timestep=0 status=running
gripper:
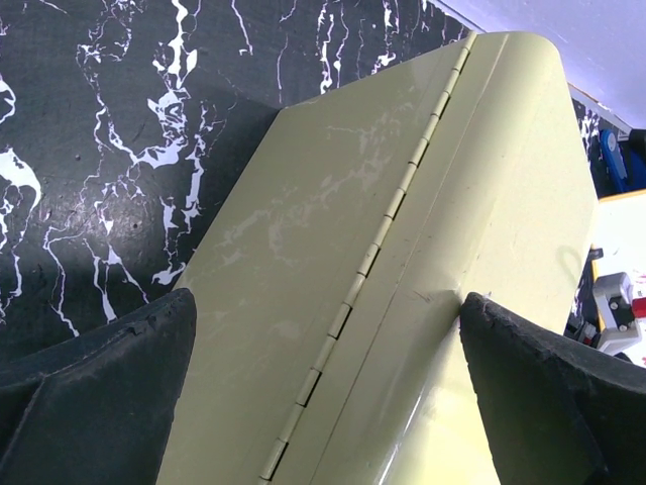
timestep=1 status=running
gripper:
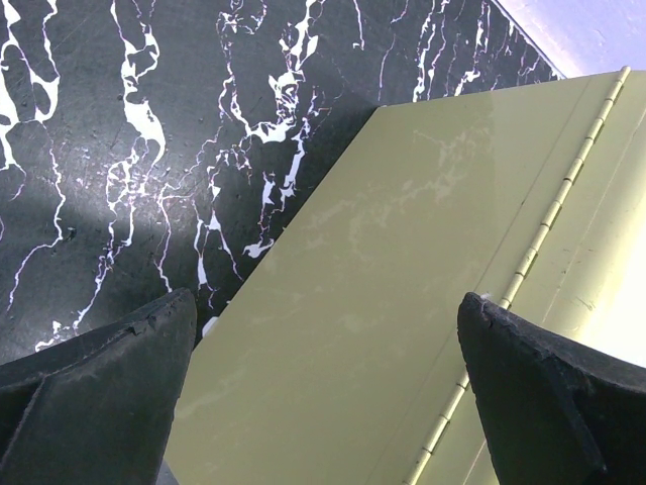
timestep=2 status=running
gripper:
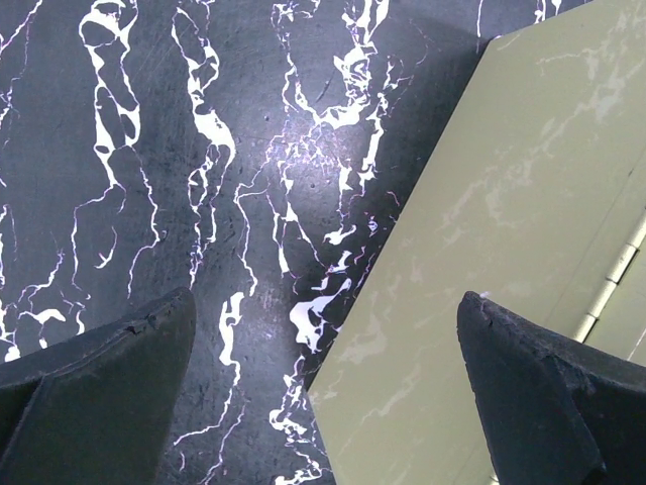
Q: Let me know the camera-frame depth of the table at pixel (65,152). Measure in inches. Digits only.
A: 10
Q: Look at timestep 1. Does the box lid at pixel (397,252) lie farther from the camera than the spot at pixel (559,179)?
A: yes
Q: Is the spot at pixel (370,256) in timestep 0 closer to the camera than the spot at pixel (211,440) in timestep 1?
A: yes
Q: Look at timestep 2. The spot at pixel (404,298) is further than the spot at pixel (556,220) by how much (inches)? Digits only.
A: 4
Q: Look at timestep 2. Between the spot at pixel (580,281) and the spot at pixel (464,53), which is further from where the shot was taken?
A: spot at pixel (464,53)
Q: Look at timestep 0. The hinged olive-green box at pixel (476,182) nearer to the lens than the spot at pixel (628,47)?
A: yes
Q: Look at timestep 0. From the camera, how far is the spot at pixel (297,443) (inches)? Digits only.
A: 6
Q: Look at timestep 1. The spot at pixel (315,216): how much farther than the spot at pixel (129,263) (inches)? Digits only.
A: 2
